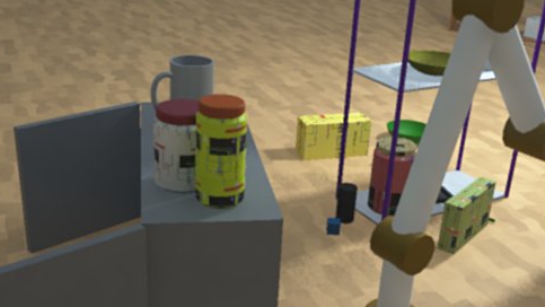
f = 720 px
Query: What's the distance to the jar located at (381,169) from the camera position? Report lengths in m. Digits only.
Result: 1.45
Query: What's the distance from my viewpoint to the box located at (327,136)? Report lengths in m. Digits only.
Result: 1.75
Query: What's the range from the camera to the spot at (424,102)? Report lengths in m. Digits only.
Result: 2.24
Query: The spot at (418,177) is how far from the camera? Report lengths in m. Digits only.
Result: 1.03
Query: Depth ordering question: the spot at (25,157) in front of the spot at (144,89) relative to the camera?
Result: yes
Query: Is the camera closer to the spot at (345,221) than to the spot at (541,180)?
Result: yes
